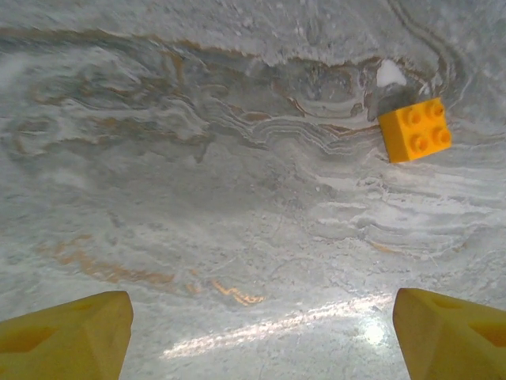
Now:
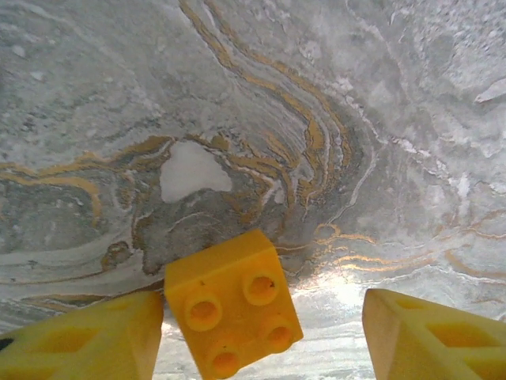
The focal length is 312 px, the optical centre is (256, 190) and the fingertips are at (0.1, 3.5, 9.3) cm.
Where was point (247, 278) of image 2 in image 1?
[432, 106]
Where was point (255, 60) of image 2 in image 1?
[416, 26]
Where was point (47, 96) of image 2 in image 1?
[336, 35]
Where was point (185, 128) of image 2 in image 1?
[387, 53]
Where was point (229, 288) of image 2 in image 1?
[425, 110]
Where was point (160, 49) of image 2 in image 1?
[378, 19]
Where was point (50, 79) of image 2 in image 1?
[338, 28]
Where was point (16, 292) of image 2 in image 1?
[316, 120]
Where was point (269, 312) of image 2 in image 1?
[441, 123]
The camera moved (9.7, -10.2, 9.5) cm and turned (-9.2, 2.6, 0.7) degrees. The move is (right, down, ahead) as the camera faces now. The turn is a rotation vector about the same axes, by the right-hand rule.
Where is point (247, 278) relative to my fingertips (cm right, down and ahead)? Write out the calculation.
Match in image 1: (432, 106)
Lens distortion: small
With the camera's turn undone = (432, 106) rotated by (9.2, -2.6, -0.7) degrees = (422, 50)
Parallax in y = 50 - 278 = -228 px
Pixels from centre = 50 - 190 = -140 px
Depth = (focal length · move down - pixels from centre · move ahead) / parallax = (312 · (-10.2) - (-140) · 9.5) / (-228) = (-3182.4 - (-1330)) / (-228) = -1852.4 / (-228) = 8.1 cm
Right of the camera = (x - centre x) · depth / focal length = (247 - 256) · 8.1 / 312 = -0.2 cm
Down from the camera = (y - centre y) · depth / focal length = (278 - 190) · 8.1 / 312 = 2.3 cm
Offset = (right, down, depth) - fingertips = (-0.2, 2.3, 8.1) - (0.1, 3.5, 9.3) = (-0.3, -1.2, -1.2) cm
Would closing now pinch that exact spot? maybe
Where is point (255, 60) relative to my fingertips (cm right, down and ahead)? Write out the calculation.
Match in image 1: (416, 26)
Lens distortion: small
With the camera's turn undone = (416, 26) rotated by (9.2, -2.6, -0.7) degrees = (412, -42)
Parallax in x = 412 - 255 = 157 px
Pixels from centre = 412 - 256 = 156 px
Depth = (focal length · move right - pixels from centre · move ahead) / parallax = (312 · 9.7 - 156 · 9.5) / 157 = (3026.4 - 1482) / 157 = 1544.4 / 157 = 9.8 cm
Right of the camera = (x - centre x) · depth / focal length = (255 - 256) · 9.8 / 312 = 0.0 cm
Down from the camera = (y - centre y) · depth / focal length = (60 - 190) · 9.8 / 312 = -4.1 cm
Offset = (right, down, depth) - fingertips = (0.0, -4.1, 9.8) - (0.1, 3.5, 9.3) = (-0.1, -7.6, 0.5) cm
Would closing now pinch that exact spot? no
